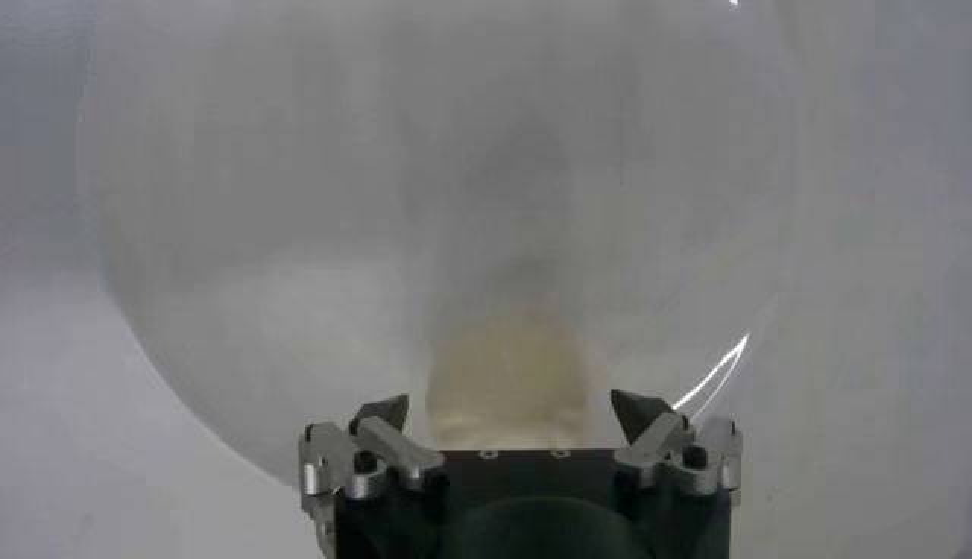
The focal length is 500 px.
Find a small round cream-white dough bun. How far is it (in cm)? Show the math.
Location: (509, 380)
Endpoints: (429, 383), (584, 376)
Size in the image = √((584 - 429)² + (383 - 376)²) = 155 px
Actual size ≈ 7.9 cm
Distance from the camera = focal length · actual size / size in the image = 500 · 7.9 / 155 = 25.5 cm
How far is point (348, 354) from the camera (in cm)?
24.0
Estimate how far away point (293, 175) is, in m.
0.22
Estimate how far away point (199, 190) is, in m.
0.21
